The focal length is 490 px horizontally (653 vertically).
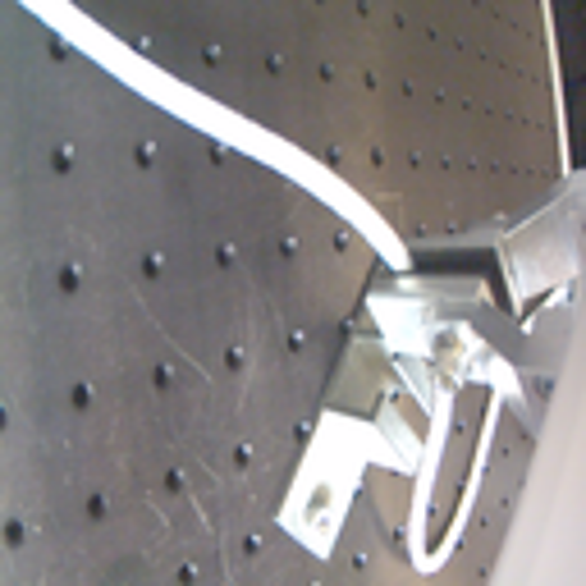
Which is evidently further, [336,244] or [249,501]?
[336,244]

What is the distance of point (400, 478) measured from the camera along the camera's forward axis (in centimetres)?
21.3

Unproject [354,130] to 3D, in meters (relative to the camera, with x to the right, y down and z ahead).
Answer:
(0.027, -0.052, 0.198)

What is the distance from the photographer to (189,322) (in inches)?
6.01

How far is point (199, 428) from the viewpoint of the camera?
0.15 metres

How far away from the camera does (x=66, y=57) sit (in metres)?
0.13

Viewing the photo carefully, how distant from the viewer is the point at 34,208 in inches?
4.87

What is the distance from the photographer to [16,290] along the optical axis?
12.0 centimetres

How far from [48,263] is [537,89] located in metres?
0.33

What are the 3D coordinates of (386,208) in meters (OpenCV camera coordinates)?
(0.042, -0.029, 0.209)

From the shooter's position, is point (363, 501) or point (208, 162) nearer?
point (208, 162)

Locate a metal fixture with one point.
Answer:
(345,446)

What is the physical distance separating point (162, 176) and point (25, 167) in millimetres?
43

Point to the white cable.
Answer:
(217, 125)

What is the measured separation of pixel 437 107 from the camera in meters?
0.23

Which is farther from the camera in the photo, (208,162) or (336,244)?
(336,244)

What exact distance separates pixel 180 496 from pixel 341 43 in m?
0.15

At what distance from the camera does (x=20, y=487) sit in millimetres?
119
